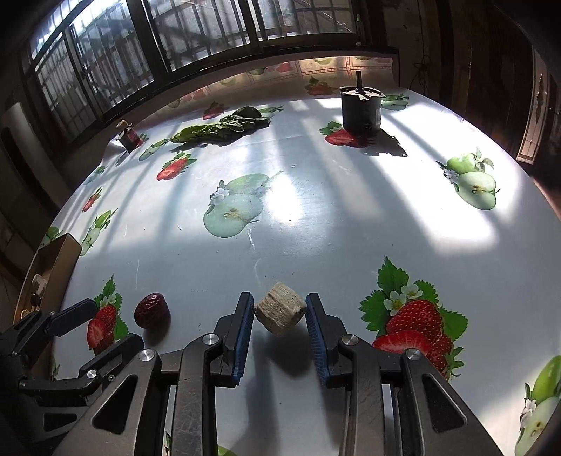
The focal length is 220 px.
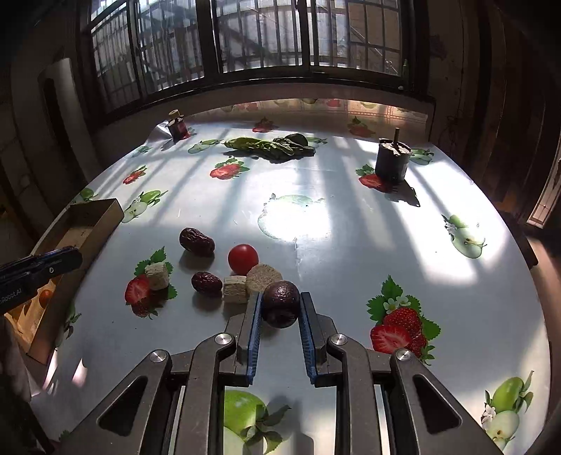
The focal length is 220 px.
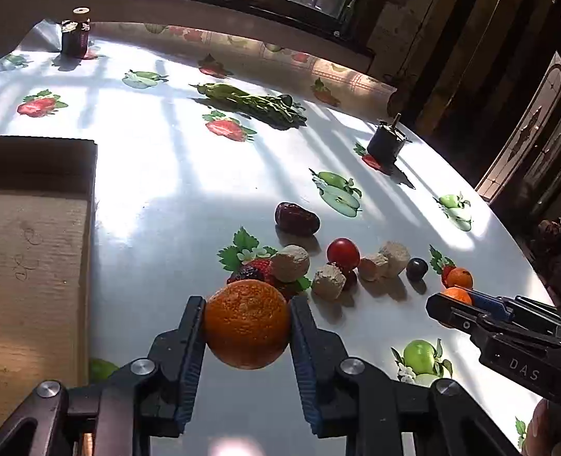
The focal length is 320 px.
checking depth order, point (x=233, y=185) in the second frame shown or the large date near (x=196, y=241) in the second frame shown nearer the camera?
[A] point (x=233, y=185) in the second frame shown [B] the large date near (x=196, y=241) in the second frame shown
B
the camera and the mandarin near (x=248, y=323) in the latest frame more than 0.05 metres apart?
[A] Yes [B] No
A
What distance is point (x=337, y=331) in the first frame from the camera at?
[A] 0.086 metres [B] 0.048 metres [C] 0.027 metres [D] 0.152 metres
A
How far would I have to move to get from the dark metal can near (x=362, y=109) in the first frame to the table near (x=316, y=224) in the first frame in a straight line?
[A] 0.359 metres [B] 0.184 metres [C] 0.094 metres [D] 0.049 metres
B
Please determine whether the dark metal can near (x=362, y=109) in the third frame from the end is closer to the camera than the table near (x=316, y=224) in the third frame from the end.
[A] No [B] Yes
A
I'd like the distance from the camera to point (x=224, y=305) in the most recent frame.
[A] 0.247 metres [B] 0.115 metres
B
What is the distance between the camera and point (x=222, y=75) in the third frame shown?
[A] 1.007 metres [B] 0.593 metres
B
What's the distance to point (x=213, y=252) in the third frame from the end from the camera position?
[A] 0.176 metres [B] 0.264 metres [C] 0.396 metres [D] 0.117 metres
A
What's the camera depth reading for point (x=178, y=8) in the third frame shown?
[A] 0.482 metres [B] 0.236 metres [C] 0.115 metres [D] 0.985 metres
D
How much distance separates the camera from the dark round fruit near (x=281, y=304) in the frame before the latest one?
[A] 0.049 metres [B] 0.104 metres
B
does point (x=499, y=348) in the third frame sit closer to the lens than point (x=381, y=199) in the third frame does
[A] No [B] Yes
B
